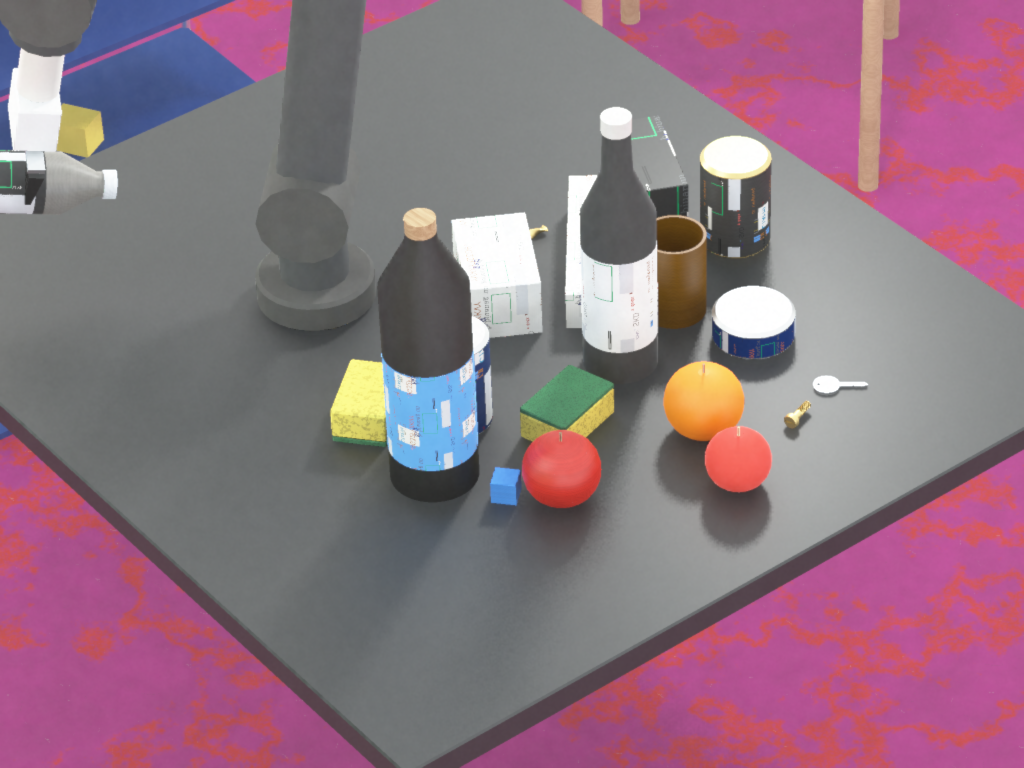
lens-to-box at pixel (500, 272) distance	390 cm
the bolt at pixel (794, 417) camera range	378 cm
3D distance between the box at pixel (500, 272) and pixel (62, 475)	49 cm
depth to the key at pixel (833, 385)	383 cm
